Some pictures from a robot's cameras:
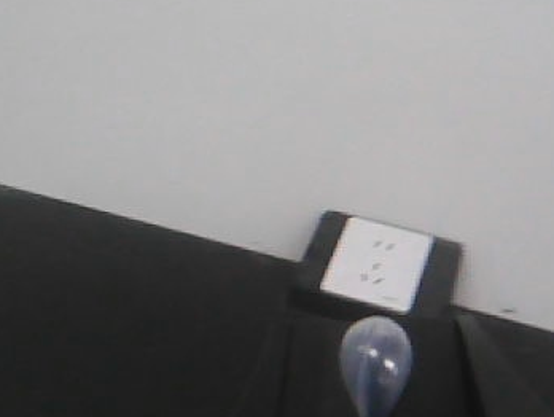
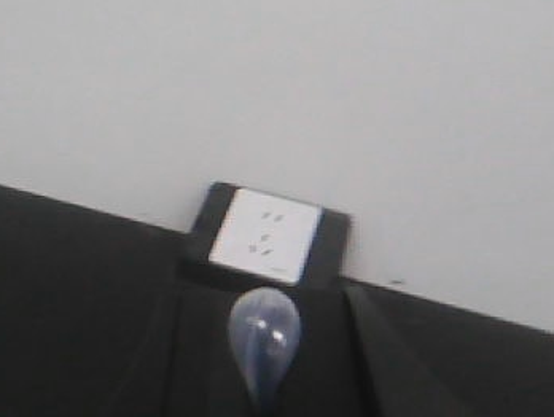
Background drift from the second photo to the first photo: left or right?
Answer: Right.
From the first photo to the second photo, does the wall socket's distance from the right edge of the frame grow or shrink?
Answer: Grow.
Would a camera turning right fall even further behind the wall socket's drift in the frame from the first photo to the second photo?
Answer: Yes.
